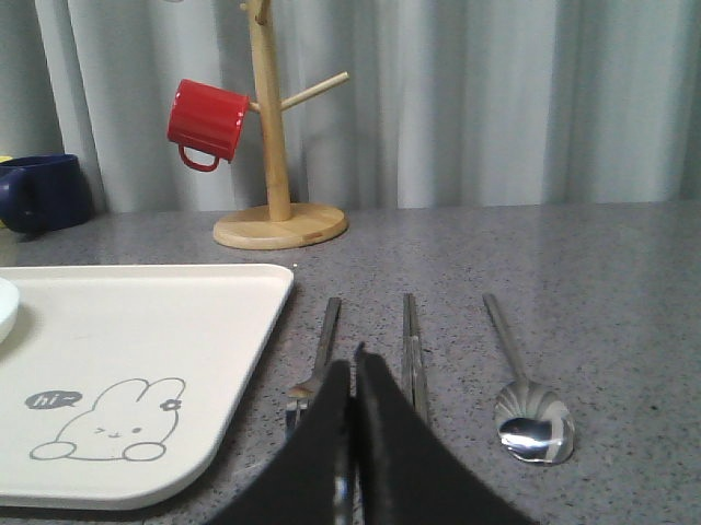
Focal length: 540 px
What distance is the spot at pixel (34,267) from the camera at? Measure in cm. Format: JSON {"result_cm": 48.2}
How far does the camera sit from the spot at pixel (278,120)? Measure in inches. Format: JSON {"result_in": 22.3}
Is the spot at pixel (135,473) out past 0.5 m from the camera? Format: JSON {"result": false}
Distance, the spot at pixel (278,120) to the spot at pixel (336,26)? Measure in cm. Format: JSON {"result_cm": 13.8}
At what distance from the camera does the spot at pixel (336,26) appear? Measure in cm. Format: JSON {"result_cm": 61.0}
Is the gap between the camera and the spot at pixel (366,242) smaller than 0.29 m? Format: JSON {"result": false}
